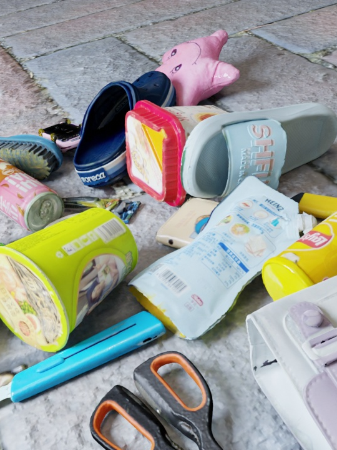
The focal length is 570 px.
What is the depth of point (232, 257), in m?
0.555
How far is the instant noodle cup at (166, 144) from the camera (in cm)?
72.8
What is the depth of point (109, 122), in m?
0.773
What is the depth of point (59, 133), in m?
0.855
